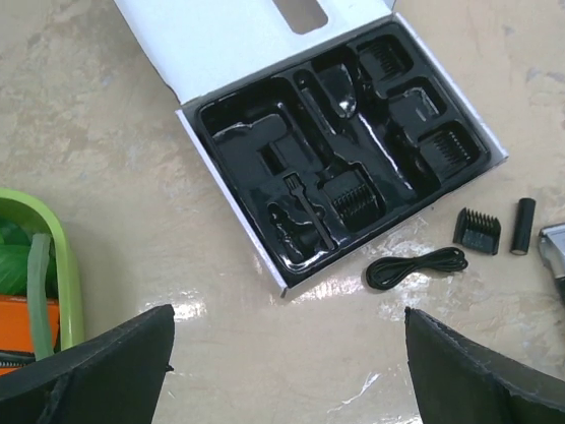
Quick one: lateral offset from the jaws to the slim hair clipper at pixel <564, 249>? Report lengths in inches.
11.1 right
Give me the fingertip distance to the black cylinder at pixel <525, 203>. Report lengths in inches.
15.9
What's the distance from my viewpoint to the slim hair clipper at pixel <564, 249>? Report lengths in inches.
16.6
